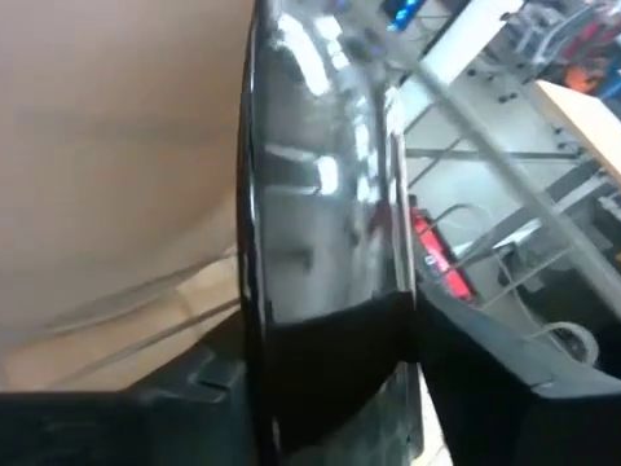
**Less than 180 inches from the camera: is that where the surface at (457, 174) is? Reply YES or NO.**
YES

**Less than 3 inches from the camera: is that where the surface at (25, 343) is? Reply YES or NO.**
NO

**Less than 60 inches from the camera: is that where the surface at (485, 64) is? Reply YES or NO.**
NO

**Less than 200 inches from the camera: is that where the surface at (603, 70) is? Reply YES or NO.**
YES

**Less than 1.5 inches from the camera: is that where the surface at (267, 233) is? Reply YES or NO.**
NO

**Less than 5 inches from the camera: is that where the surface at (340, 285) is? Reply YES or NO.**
YES

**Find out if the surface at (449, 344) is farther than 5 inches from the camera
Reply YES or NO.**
NO

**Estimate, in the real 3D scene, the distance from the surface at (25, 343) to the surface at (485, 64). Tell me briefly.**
The real-world distance between the surface at (25, 343) and the surface at (485, 64) is approximately 175.6 inches.

